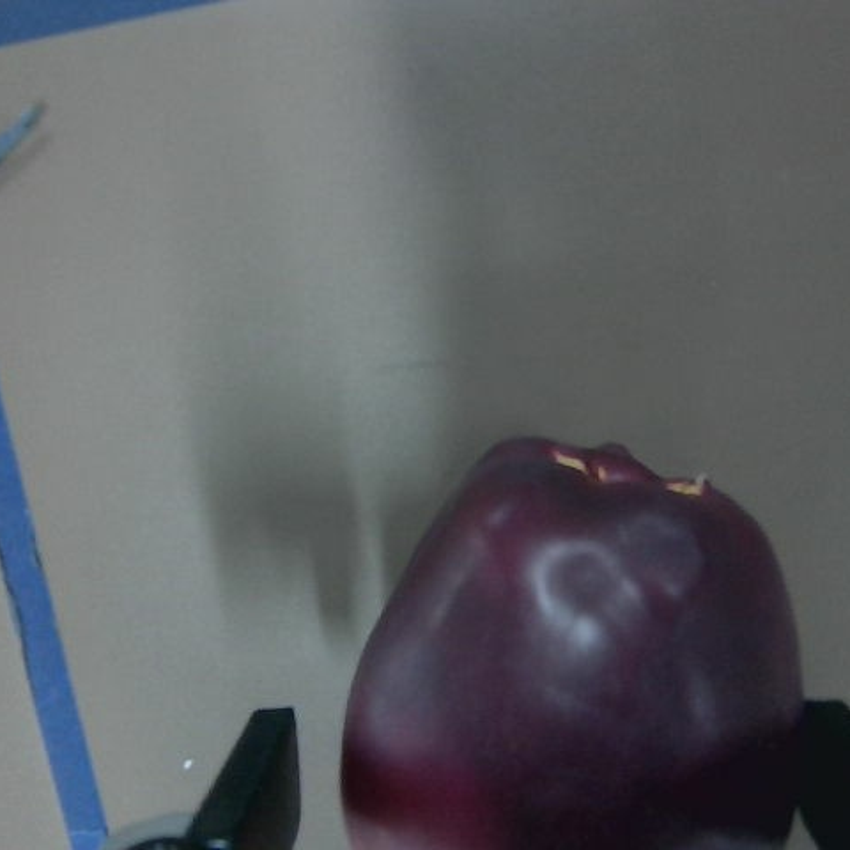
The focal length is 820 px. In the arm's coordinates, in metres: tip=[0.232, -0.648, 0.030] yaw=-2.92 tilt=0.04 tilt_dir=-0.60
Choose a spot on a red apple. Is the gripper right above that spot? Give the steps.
Red apple: pixel (578, 680)
Going straight down, the gripper lands at: (543, 722)
Gap right in the image ≈ 0.005 m
Gap up in the image ≈ 0.018 m
Image right, in the arm's axes = (cos(yaw), sin(yaw)) = (cos(-2.92), sin(-2.92)) = (-0.976, -0.220)
Image up, in the arm's axes = (-sin(yaw), cos(yaw)) = (0.220, -0.976)
Move = gap right · image right + gap up · image up = 0.005 · (-0.976, -0.220) + 0.018 · (0.220, -0.976) = (-0.001, -0.019) m
New position = tip + move = (0.232, -0.648) + (-0.001, -0.019) = (0.231, -0.667) m
Distance to move = √((-0.001)² + (-0.019)²) = 0.019 m
Lined up (within 0.02 m)? 0.019 < 0.02, so yes
